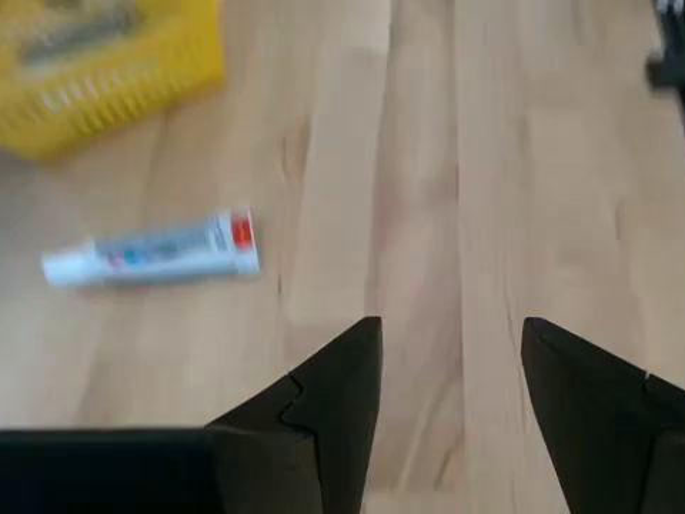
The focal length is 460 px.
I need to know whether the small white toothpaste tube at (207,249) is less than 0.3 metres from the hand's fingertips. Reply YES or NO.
YES

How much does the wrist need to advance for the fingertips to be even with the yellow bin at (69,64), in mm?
roughly 155 millimetres

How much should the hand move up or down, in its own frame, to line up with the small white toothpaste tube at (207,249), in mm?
down 21 millimetres

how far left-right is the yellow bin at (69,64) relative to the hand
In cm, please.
left 18.6 centimetres

